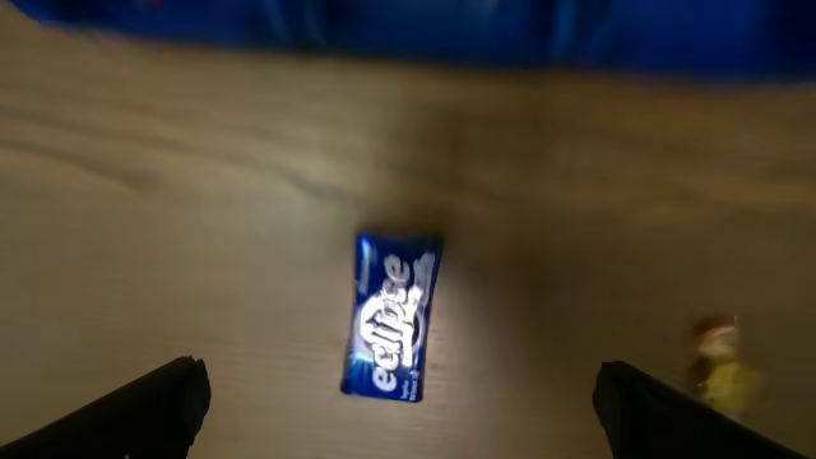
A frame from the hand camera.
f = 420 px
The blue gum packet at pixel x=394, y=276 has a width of 3.4 cm.
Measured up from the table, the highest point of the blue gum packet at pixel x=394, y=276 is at 2.5 cm.
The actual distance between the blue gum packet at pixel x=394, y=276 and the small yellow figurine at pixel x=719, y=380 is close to 17.1 cm.
